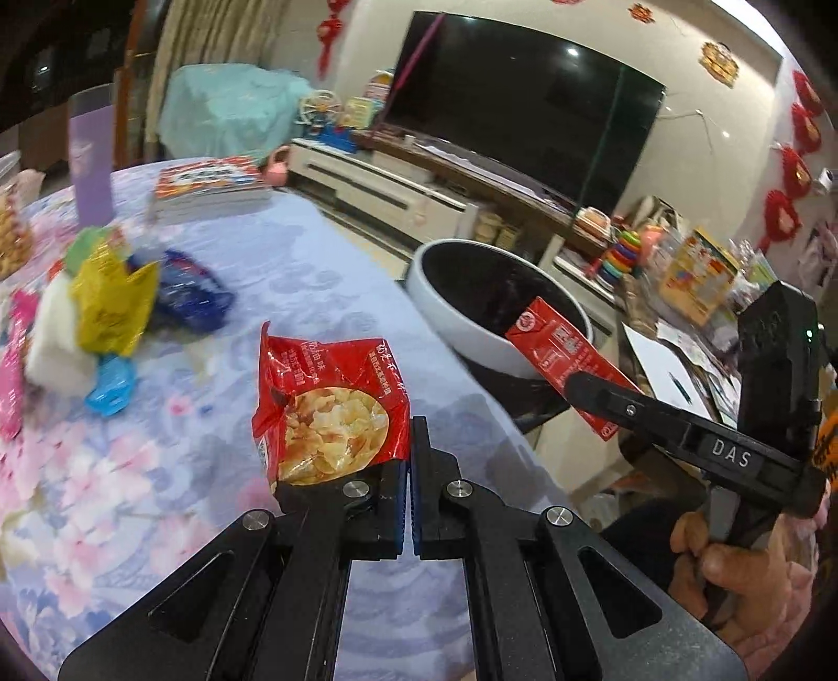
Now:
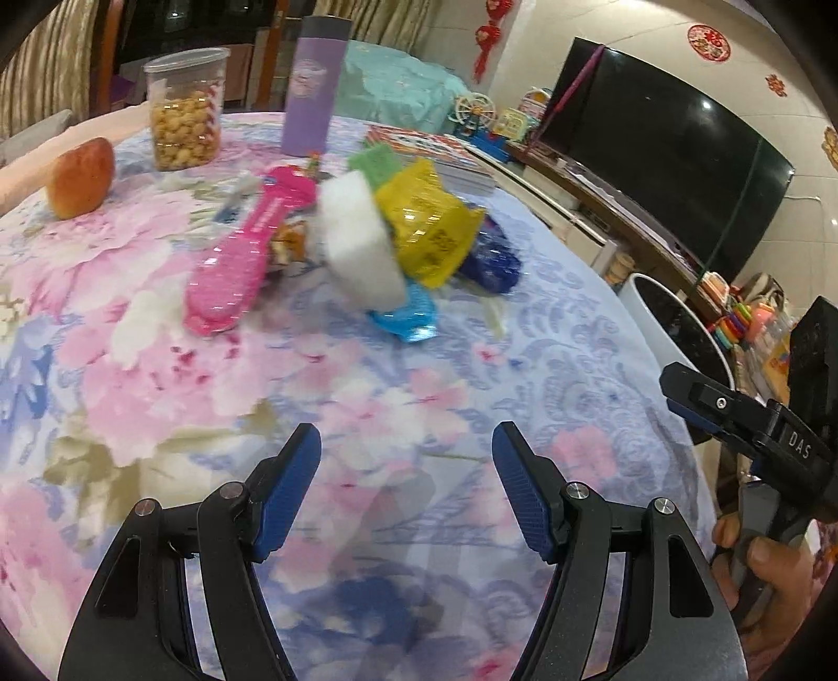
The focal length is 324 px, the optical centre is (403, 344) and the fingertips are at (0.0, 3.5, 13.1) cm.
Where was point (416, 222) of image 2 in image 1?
[84, 310]
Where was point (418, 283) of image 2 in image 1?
[118, 355]
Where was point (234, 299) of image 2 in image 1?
[10, 411]
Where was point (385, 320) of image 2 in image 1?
[92, 400]
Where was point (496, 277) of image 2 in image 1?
[196, 319]
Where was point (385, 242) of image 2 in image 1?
[61, 339]
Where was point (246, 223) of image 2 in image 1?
[10, 346]
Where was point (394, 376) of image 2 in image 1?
[103, 447]
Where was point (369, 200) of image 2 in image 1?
[61, 299]
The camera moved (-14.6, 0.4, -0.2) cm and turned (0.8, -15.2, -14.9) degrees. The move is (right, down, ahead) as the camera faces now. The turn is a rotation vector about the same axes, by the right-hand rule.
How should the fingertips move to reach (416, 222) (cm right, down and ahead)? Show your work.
Same point in image 1: (84, 310)
Lens distortion: too large to triangulate
Depth by eye ≈ 16.3 cm
Right of the camera ≈ 0.7 cm
Down from the camera ≈ -6.4 cm
Offset = (right, down, depth) - fingertips = (0.7, -6.4, 16.3) - (0.0, 3.5, 13.1) = (0.7, -9.9, 3.2) cm
Would closing now pinch that exact spot? no
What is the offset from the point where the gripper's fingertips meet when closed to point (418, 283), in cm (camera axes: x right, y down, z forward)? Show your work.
Same point in image 1: (118, 355)
Lens distortion: too large to triangulate
Depth by eye ≈ 19.4 cm
Right of the camera = (x - centre x) × depth / focal length = (418 - 403) × 19.4 / 324 = 0.9 cm
Down from the camera = (y - centre y) × depth / focal length = (283 - 344) × 19.4 / 324 = -3.7 cm
Offset = (right, down, depth) - fingertips = (0.9, -3.7, 19.4) - (0.0, 3.5, 13.1) = (0.9, -7.2, 6.3) cm
Would closing now pinch that exact spot? no
